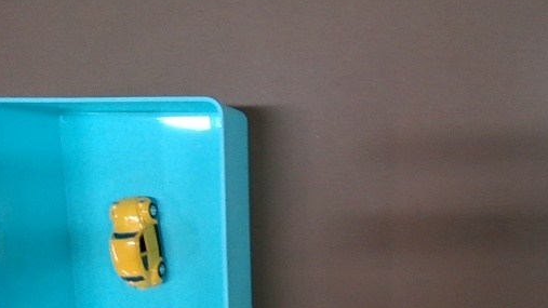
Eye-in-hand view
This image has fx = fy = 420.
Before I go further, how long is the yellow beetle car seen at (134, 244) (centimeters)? Somewhere around 10.2 centimeters.
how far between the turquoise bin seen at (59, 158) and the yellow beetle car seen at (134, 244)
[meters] They're about 0.142 meters apart.
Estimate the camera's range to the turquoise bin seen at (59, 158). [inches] The depth is 18.8 inches.
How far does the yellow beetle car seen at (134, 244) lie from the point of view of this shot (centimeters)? Its depth is about 44.8 centimeters.
